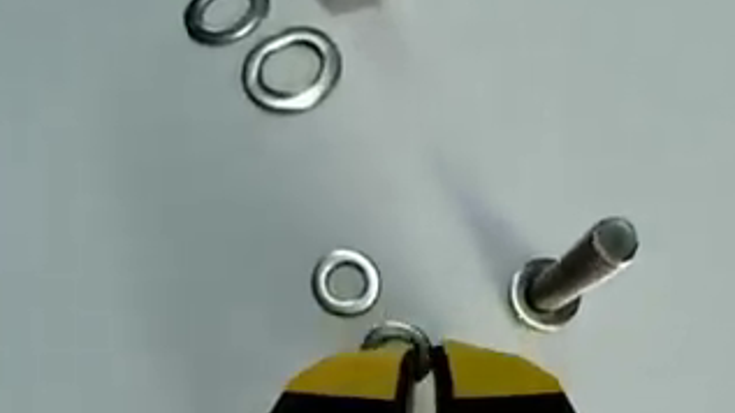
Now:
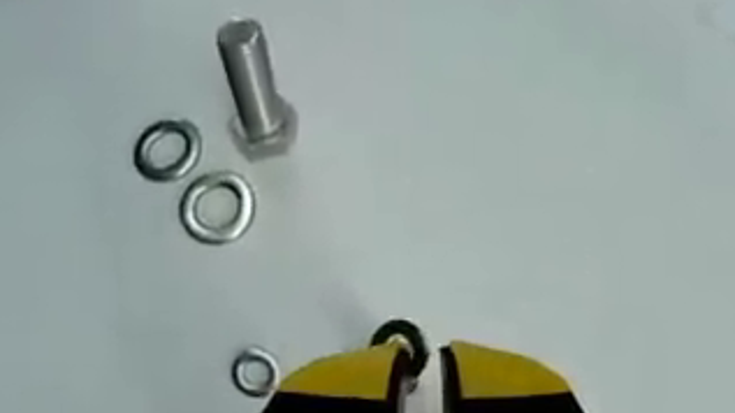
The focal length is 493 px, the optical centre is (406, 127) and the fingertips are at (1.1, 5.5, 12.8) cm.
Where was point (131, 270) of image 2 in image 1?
[177, 154]
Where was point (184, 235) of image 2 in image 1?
[250, 105]
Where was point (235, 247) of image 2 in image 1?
[314, 114]
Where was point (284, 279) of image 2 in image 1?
[381, 152]
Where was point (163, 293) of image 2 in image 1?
[219, 179]
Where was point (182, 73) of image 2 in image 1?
out of view
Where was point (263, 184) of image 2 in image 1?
[348, 39]
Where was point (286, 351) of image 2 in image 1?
[380, 254]
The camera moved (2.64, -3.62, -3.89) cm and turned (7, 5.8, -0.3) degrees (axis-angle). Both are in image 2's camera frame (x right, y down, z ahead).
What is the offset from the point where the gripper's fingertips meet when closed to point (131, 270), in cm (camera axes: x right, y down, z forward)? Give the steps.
Same point in image 1: (177, 154)
Lens distortion: too large to triangulate
Depth by eye ≈ 18.6 cm
Right of the camera ≈ -12.1 cm
Down from the camera ≈ 6.3 cm
Offset = (right, down, depth) - fingertips = (-12.1, 6.3, 18.6) - (1.1, 5.5, 12.8) = (-13.2, 0.8, 5.8) cm
If I closed now, would that point be between the fingertips? no
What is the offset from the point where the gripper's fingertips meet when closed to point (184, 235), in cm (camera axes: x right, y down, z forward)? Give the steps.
Same point in image 1: (250, 105)
Lens distortion: too large to triangulate
Depth by eye ≈ 19.9 cm
Right of the camera ≈ -9.9 cm
Down from the camera ≈ 4.8 cm
Offset = (right, down, depth) - fingertips = (-9.9, 4.8, 19.9) - (1.1, 5.5, 12.8) = (-11.0, -0.7, 7.1) cm
If I closed now, would that point be between the fingertips? no
